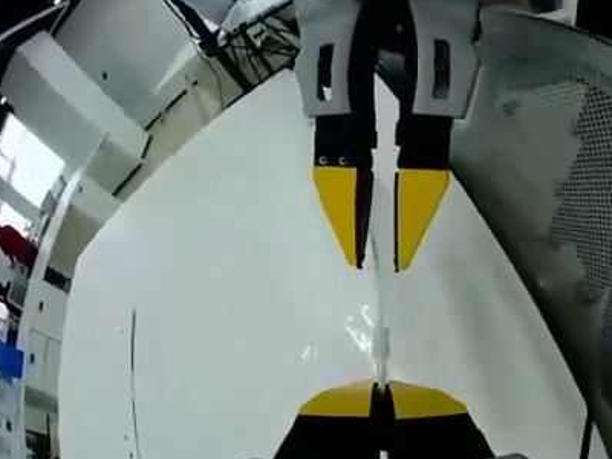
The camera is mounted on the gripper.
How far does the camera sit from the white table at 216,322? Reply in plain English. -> The white table at 216,322 appears at a camera distance of 0.401 m.
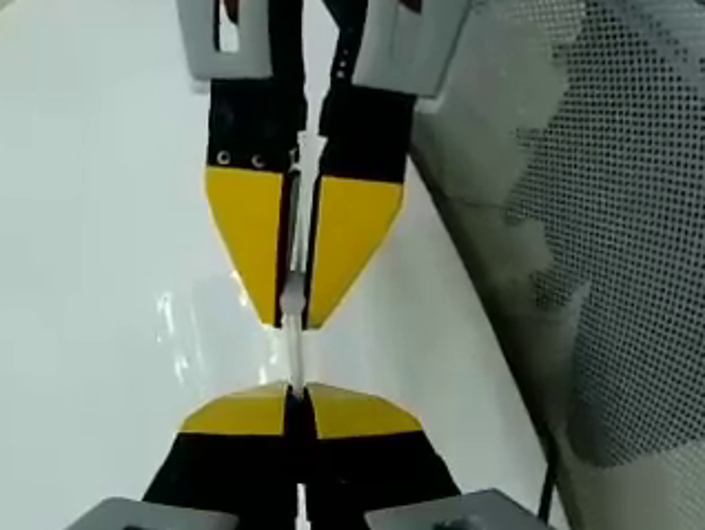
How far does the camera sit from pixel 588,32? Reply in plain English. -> Pixel 588,32 appears at a camera distance of 0.196 m.
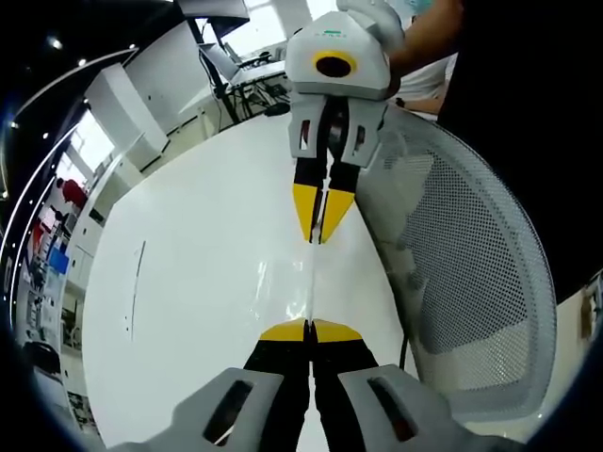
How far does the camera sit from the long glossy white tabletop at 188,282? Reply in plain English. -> The long glossy white tabletop at 188,282 appears at a camera distance of 0.336 m.
